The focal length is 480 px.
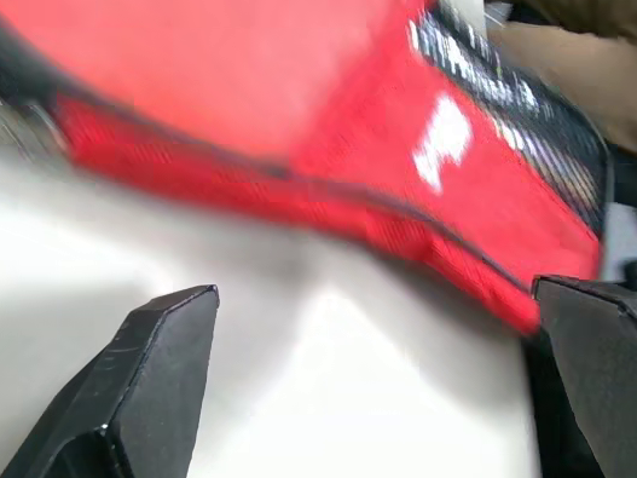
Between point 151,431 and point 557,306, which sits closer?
point 151,431

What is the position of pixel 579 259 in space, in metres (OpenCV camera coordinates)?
(0.114, 0.009, 0.205)

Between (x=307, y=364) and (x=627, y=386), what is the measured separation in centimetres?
9.3

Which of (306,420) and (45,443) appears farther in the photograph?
(306,420)

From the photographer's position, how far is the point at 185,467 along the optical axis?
0.082 metres

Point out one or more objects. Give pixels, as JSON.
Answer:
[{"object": "case", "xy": [303, 84]}]

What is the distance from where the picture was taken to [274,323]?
14.6cm

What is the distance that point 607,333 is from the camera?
0.079m

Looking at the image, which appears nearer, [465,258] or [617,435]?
[617,435]

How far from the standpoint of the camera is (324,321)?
0.517ft

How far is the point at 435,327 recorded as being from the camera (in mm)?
182

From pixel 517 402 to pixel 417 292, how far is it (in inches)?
2.59

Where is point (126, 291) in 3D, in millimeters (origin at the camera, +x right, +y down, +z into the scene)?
(-48, 13, 120)

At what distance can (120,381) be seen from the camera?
2.56 inches

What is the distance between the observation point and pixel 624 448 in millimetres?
74

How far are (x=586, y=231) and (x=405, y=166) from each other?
10.5 cm

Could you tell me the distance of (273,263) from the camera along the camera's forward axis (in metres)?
0.151

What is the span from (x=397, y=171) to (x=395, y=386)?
0.246ft
